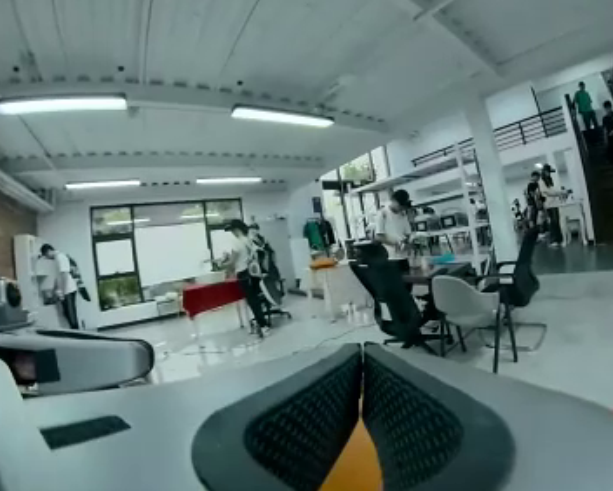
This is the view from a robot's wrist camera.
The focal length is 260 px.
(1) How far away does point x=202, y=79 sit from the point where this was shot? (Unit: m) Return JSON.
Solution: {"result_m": 2.29}
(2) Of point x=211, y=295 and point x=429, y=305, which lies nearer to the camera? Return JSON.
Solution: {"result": "point x=429, y=305"}
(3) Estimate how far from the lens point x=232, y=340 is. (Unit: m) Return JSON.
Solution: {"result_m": 3.61}
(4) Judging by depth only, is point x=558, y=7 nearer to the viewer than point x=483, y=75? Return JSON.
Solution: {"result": true}
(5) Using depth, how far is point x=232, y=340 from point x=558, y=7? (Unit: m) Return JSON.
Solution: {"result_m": 5.31}
